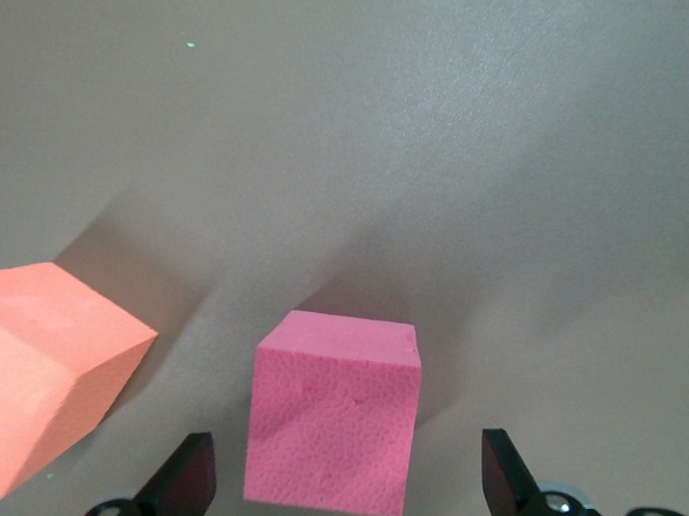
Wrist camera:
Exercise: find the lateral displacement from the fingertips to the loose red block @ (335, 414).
Estimate: 0.5cm to the left.
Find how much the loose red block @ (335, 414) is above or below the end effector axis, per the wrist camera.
Target offset 0.9cm up.
